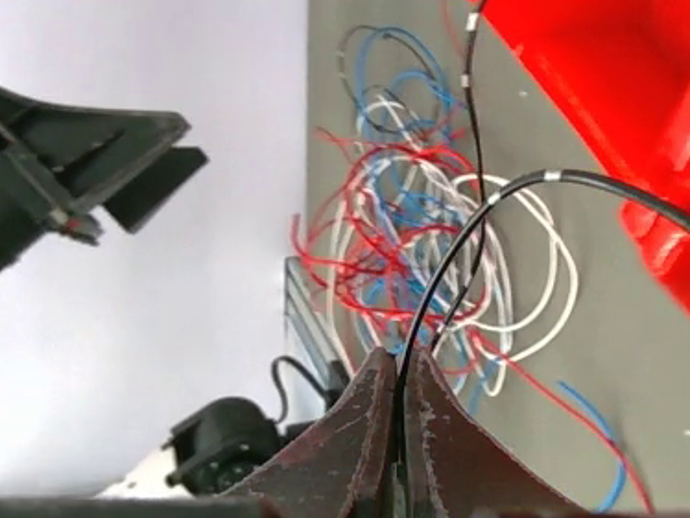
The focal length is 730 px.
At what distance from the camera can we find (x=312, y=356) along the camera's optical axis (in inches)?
30.91

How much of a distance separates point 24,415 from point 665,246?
85.4 centimetres

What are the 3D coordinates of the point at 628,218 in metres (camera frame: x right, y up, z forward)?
(0.060, 0.009, 0.147)

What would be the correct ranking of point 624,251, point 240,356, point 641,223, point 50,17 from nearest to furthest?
point 641,223
point 624,251
point 50,17
point 240,356

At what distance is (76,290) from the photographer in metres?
0.816

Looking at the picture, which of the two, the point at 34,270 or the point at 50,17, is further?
the point at 34,270

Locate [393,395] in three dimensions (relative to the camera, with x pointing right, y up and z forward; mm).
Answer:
(8, -21, 113)

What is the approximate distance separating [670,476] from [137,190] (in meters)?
0.398

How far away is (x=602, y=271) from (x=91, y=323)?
0.674 metres

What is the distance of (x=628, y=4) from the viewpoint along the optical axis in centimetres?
23.3

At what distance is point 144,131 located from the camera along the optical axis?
1.424 ft

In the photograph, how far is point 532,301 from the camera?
0.341 m

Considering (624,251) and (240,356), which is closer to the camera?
(624,251)

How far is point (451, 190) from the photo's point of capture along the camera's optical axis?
1.344ft

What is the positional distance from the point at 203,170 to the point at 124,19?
169 mm

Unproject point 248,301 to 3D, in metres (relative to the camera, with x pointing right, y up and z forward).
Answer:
(-0.114, -0.051, 0.881)

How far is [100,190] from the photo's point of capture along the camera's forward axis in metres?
0.431

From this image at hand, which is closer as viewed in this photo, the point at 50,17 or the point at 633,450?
the point at 633,450

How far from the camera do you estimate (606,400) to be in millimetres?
290

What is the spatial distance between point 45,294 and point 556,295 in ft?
2.097

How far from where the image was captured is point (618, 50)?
0.773 feet

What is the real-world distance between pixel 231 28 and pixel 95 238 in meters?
0.354

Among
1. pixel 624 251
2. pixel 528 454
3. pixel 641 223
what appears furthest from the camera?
pixel 528 454
